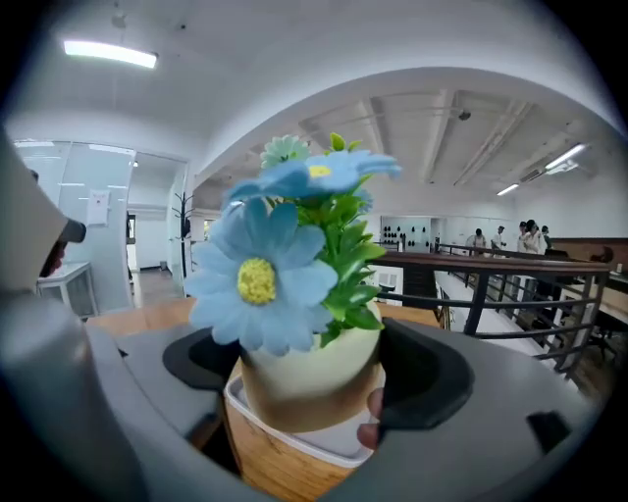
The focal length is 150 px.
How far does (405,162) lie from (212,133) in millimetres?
5709

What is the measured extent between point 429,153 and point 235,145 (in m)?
5.162

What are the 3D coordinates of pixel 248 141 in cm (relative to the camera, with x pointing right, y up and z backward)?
(-76.6, 127.7, -147.9)

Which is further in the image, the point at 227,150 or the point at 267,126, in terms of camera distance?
the point at 227,150

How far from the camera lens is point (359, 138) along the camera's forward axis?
3.498m

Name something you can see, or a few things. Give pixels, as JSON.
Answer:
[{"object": "pot", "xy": [309, 378]}]

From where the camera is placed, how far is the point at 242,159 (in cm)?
397.5

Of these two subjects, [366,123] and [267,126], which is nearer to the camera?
[267,126]

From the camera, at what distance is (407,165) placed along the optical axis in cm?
445.8

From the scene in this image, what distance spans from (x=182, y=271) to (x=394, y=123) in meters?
5.518

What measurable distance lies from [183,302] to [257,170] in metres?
5.250

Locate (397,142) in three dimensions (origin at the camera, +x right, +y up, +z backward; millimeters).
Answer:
(2466, 3051, -3419)

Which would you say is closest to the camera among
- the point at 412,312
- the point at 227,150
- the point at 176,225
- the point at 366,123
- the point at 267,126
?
the point at 412,312

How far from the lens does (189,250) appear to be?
86.32 inches

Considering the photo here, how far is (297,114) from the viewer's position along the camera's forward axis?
110.2 cm

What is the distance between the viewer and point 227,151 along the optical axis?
161.7cm

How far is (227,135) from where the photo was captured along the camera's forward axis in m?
1.643

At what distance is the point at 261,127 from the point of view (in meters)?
1.267
